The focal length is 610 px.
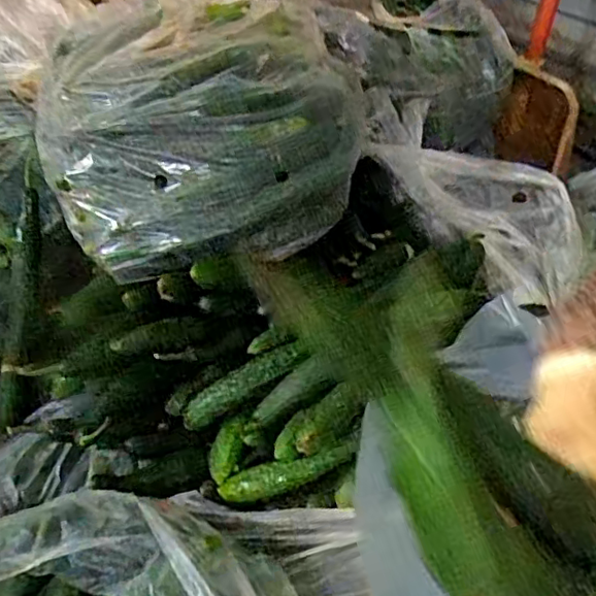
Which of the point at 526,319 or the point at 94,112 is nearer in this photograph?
the point at 526,319

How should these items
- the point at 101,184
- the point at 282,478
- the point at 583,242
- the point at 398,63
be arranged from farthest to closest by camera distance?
the point at 398,63 > the point at 583,242 > the point at 101,184 > the point at 282,478

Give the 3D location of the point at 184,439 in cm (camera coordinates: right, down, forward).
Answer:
(-11.6, 14.3, 61.7)

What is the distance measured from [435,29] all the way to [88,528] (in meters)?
0.923

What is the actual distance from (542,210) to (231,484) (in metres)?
0.476

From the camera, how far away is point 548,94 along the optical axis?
1.122 metres

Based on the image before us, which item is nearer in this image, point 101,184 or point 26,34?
point 101,184

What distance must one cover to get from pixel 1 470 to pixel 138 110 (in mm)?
372

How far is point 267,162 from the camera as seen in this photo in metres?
0.602

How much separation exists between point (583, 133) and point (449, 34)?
0.357 metres

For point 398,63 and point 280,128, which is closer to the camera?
point 280,128

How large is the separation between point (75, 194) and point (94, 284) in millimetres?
93

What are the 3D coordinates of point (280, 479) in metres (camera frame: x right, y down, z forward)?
(-0.015, 0.158, 0.534)

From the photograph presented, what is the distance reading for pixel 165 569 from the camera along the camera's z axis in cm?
47.0

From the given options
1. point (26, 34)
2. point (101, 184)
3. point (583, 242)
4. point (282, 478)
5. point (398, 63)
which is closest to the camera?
point (282, 478)

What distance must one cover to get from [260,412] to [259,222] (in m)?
0.189

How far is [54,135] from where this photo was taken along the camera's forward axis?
61.2cm

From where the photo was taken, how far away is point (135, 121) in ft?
1.896

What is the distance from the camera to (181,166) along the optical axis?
1.915ft

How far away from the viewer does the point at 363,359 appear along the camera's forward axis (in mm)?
557

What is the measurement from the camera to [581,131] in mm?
1171

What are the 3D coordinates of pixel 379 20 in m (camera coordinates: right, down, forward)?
(0.136, -0.462, 0.995)

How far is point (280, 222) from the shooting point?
0.618 metres
